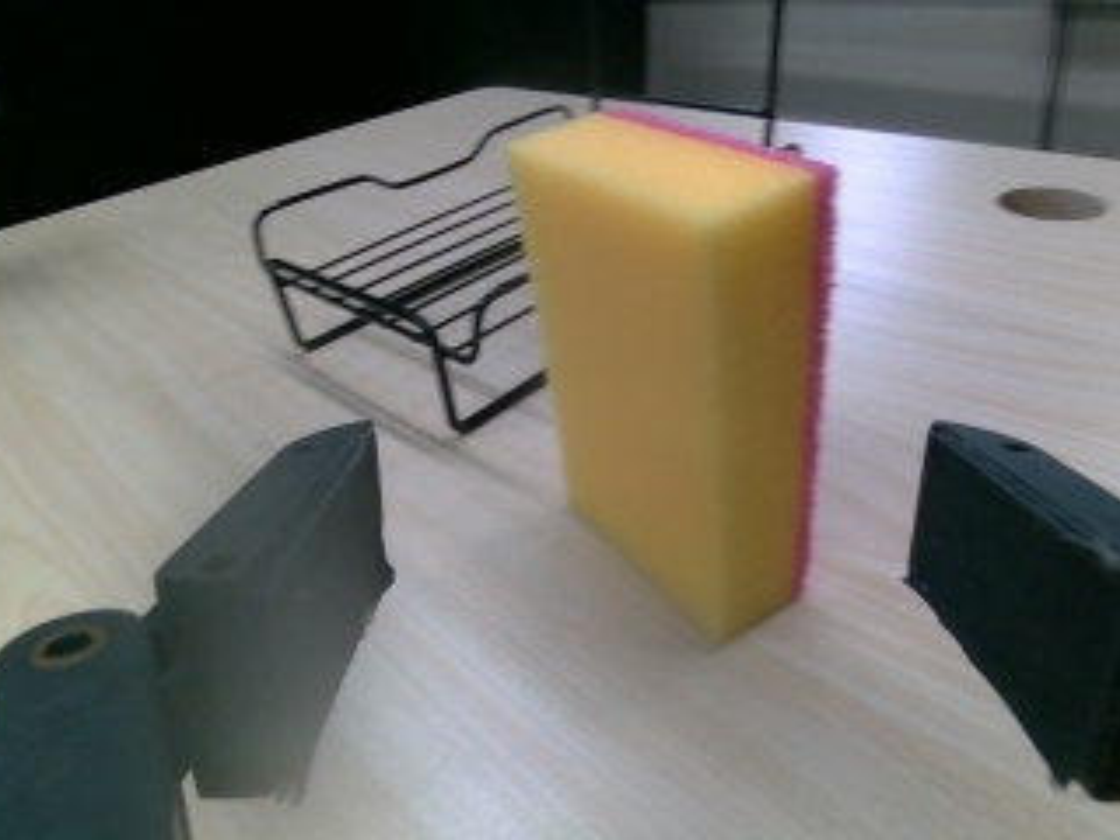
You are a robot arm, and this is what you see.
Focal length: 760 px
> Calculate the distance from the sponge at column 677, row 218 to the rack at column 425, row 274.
About 0.275 m.
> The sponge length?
It's about 0.112 m long.
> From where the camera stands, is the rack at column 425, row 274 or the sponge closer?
The sponge is nearer the lens.
